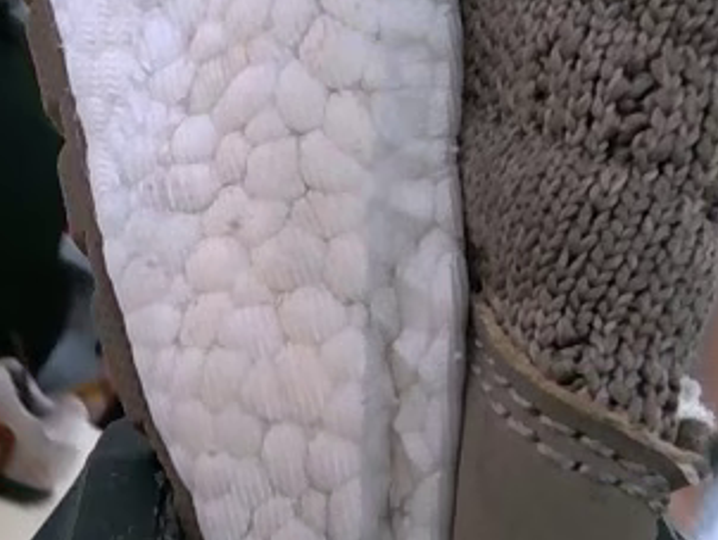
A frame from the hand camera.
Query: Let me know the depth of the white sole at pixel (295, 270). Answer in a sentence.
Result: In this image, the depth of the white sole at pixel (295, 270) is roughly 6.1 cm.
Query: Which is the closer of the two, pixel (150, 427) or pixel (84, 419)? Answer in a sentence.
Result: Comparing pixel (150, 427) and pixel (84, 419), the smaller distance from the camera belongs to pixel (150, 427).
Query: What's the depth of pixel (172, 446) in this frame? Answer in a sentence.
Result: The distance between the lens and pixel (172, 446) is 6.3 cm.
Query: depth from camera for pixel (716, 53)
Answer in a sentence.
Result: The distance from the camera to pixel (716, 53) comes out to 6.0 cm.
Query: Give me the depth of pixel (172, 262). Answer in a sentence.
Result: From the viewpoint of this photo, pixel (172, 262) is 6.4 cm away.
